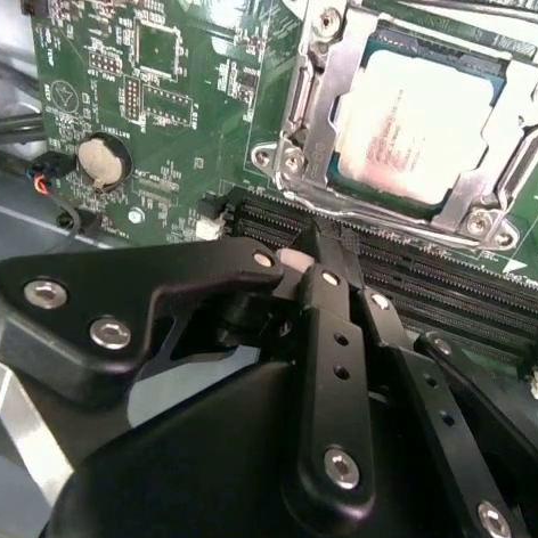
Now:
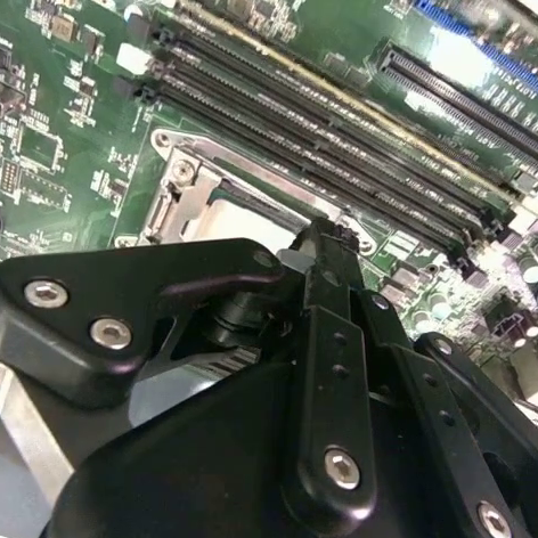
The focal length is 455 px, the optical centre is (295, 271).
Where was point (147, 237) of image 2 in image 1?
[289, 137]
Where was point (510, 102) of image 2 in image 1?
out of view
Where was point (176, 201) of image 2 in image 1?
[319, 73]
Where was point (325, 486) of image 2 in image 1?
on the gripper
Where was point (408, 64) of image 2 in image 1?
out of view
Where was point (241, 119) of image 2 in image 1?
out of view
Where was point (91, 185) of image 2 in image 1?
[218, 84]
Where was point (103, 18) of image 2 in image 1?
out of view
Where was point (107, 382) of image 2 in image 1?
on the gripper
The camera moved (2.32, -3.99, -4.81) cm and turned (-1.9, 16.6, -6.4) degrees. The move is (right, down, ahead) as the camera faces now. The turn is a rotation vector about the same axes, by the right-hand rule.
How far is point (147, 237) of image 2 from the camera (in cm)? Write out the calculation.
Match in image 1: (289, 137)
Lens distortion: small
Without the rotation = (289, 137) rotated by (1.9, -16.6, 6.4) degrees = (169, 107)
Parallax in y = 107 - 237 = -130 px
Pixels from centre = 107 - 271 = -164 px
Depth = (focal length · move down - pixels from centre · move ahead) / parallax = (455 · (-3.99) - (-164) · (-4.81)) / (-130) = (-1815.45 - 788.84) / (-130) = -2604.29 / (-130) = 20.0 cm
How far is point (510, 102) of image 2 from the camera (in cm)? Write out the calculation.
Match in image 1: out of view, so can't triangulate
Depth by eye ≈ 15.8 cm
